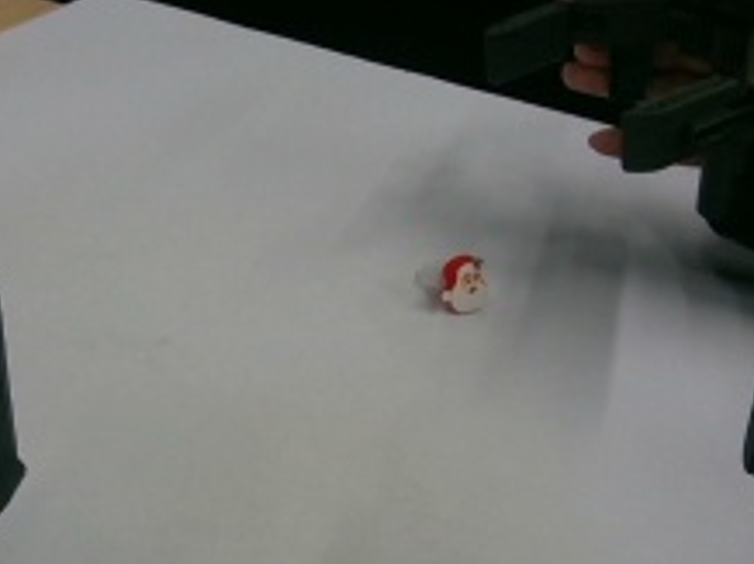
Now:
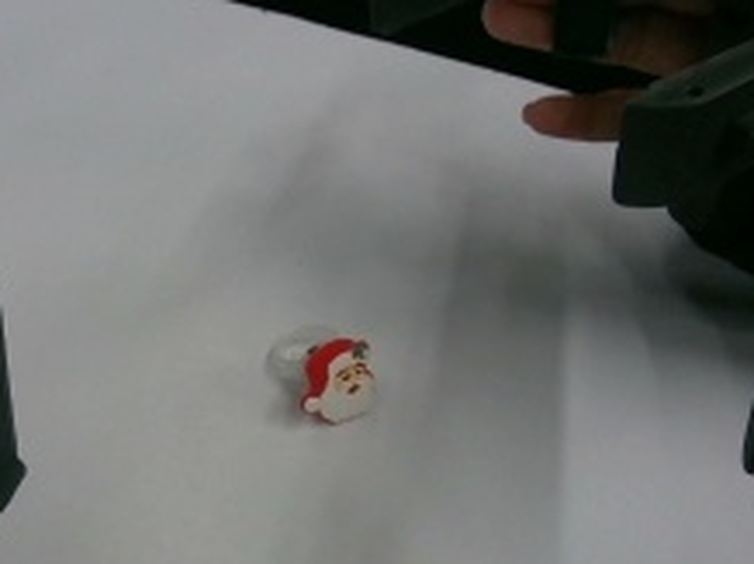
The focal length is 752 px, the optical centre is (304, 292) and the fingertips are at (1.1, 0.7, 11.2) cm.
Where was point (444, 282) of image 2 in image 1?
[534, 255]
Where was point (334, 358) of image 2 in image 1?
[460, 267]
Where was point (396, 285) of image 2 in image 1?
[500, 253]
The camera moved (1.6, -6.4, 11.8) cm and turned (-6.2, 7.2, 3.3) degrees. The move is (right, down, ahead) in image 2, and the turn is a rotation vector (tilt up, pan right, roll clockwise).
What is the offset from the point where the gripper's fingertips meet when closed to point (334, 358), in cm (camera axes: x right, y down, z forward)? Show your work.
Same point in image 1: (460, 267)
Lens distortion: small
Corrected for the turn = (460, 267) rotated by (6.2, -7.2, -3.3) degrees = (360, 180)
Parallax in y = 180 - 358 = -178 px
Pixels from centre = 180 - 292 = -112 px
Depth = (focal length * move down - pixels from centre * move ahead) / parallax = (752 * (-6.4) - (-112) * 11.8) / (-178) = (-4812.8 - (-1321.6)) / (-178) = -3491.2 / (-178) = 19.6 cm
Right of the camera = (x - centre x) * depth / focal length = (334 - 304) * 19.6 / 752 = 0.8 cm
Down from the camera = (y - centre y) * depth / focal length = (358 - 292) * 19.6 / 752 = 1.7 cm
Offset = (right, down, depth) - fingertips = (0.8, 1.7, 19.6) - (1.1, 0.7, 11.2) = (-0.3, 1.0, 8.4) cm
Between the fingers? no
